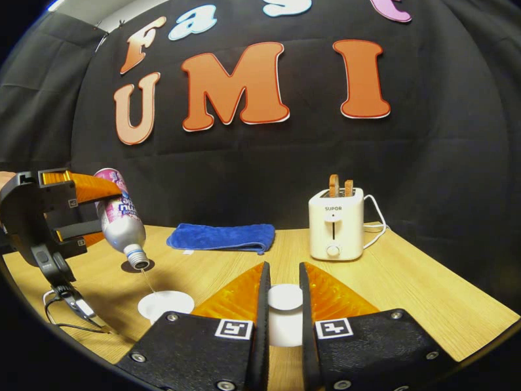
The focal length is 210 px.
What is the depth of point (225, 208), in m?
0.696
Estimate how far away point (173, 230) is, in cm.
71.3
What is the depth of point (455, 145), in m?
0.453
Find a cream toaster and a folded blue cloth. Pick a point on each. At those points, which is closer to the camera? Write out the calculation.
Cream toaster: pixel (337, 223), depth ≈ 41.1 cm
Folded blue cloth: pixel (222, 237), depth ≈ 60.4 cm
Compare the depths: 41.1 < 60.4
Closer to the camera: cream toaster
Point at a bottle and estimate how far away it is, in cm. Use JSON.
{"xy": [121, 220], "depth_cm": 21.5}
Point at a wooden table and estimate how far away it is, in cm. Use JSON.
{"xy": [417, 298], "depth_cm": 21.8}
